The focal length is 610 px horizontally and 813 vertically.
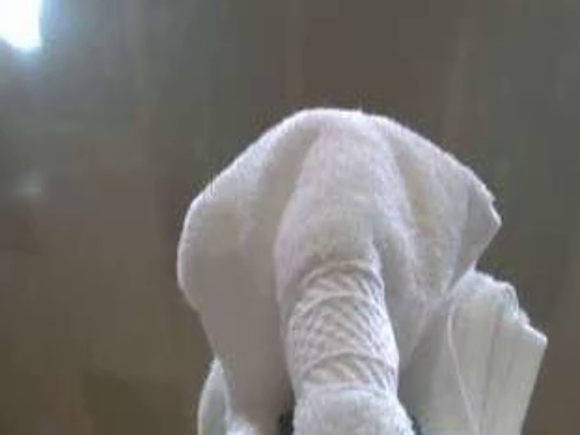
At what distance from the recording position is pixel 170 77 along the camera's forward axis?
1072mm

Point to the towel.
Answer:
[338,282]

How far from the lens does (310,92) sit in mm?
1039

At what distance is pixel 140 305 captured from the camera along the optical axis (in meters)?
1.344

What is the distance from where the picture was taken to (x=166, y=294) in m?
1.310

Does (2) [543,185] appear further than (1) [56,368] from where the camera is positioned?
No

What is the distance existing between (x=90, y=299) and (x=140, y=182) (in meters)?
0.297

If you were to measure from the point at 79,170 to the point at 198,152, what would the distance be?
24.9cm

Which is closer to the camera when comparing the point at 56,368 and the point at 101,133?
the point at 101,133

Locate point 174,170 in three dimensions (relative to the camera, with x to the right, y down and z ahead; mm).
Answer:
(-217, -67, 1162)

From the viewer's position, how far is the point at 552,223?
1100 mm

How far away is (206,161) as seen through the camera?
1.139 m

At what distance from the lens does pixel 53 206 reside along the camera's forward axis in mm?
1248

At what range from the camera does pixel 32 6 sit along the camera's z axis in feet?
3.437

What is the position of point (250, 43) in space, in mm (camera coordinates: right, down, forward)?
(-63, -218, 1019)

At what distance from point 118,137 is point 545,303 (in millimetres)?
871

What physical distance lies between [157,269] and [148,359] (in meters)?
0.221

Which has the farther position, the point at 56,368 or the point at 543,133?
the point at 56,368
